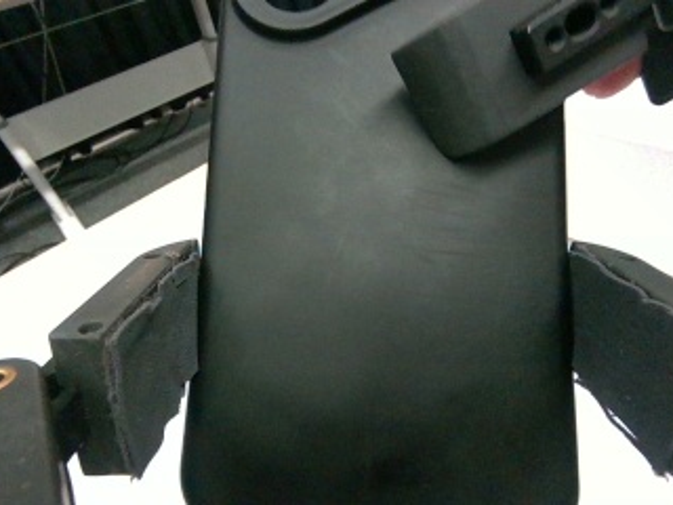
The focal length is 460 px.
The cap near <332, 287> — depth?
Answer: No cap in view, so I can't say.
Tell me the distance from the camera to the phone case near <377, 293>.
Answer: 87 millimeters
How far away does the point at <497, 419> sit from the point where this was shot?
Answer: 83 millimeters
